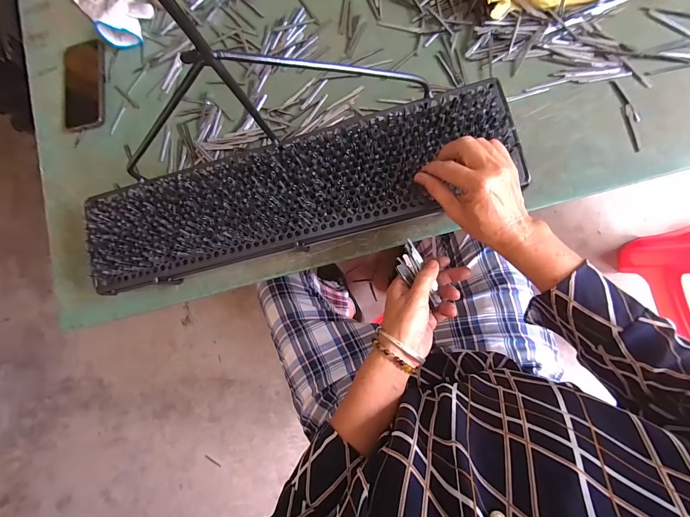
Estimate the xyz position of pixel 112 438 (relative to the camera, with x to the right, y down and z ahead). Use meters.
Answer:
(-0.884, 0.685, 1.175)

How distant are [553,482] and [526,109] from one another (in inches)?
17.93

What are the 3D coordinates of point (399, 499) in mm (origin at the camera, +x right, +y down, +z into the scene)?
(38, 168, 214)

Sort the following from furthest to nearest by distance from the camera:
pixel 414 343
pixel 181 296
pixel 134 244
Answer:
pixel 181 296, pixel 134 244, pixel 414 343

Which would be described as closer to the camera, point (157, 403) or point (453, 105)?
point (453, 105)

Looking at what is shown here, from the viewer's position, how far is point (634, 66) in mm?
431

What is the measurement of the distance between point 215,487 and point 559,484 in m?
1.27

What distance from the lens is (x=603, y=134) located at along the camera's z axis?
431 mm

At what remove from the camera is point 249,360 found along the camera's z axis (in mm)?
1138

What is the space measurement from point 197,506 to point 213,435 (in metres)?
0.26

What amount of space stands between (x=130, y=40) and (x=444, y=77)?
0.56m

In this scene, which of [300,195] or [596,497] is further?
[300,195]

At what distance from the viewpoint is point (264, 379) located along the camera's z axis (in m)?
1.14

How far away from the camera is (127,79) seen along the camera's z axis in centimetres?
56.0

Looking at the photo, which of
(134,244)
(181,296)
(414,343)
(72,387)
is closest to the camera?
(414,343)

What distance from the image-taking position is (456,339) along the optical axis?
46.2 centimetres

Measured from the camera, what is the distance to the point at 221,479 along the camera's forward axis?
110.0 centimetres

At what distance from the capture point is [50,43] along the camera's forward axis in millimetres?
597

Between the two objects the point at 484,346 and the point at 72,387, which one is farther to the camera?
the point at 72,387

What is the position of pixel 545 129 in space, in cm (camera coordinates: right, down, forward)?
(28.8, -18.6, 44.4)

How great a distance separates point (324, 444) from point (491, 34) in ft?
1.94

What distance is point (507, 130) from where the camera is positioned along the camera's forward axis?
14.48 inches

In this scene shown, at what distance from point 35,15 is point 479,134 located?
2.809 ft
